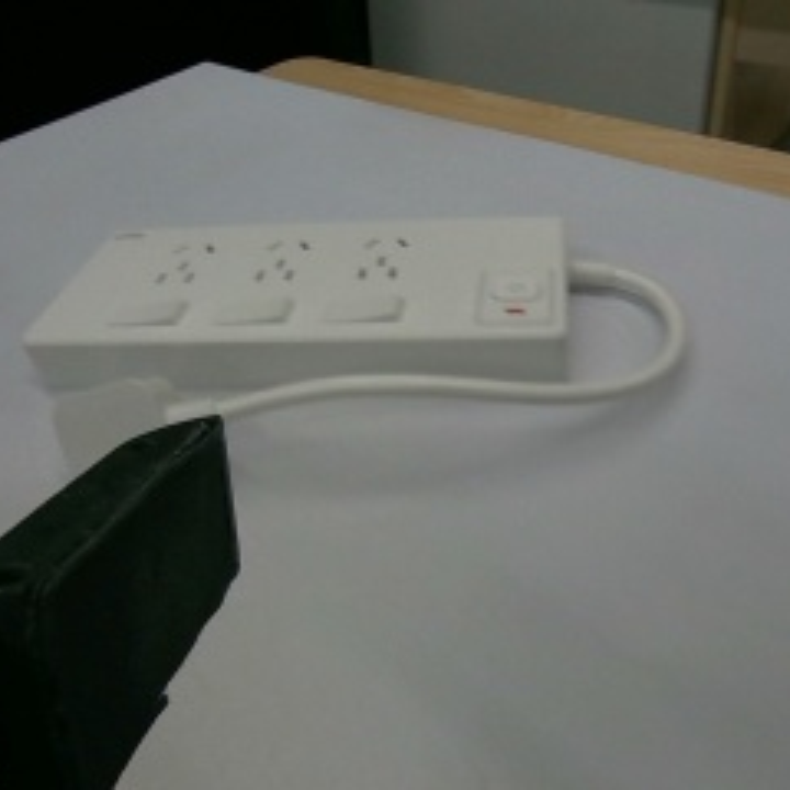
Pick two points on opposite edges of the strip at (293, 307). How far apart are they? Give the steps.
Real size ≈ 21.3 cm
Edge pixels: (37, 316), (566, 298)
Size in the image = sqrt((566 - 37)^2 + (316 - 298)^2) = 529 px
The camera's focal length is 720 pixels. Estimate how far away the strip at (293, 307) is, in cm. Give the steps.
Distance = focal length * real size / size in the image = 720 * 21.3 / 529 = 29.0 cm
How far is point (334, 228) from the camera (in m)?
0.32
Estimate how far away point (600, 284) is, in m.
0.31
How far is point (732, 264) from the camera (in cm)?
32.0
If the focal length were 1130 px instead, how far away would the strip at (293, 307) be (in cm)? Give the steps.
Distance = focal length * real size / size in the image = 1130 * 21.3 / 529 = 45.5 cm
